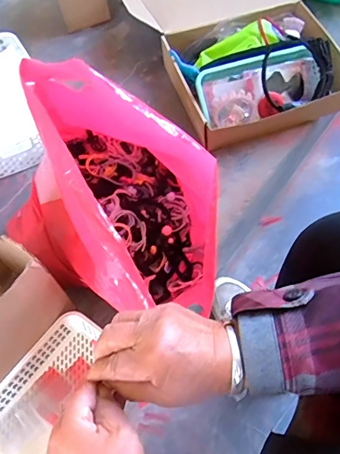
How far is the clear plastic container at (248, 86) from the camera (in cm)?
81.7
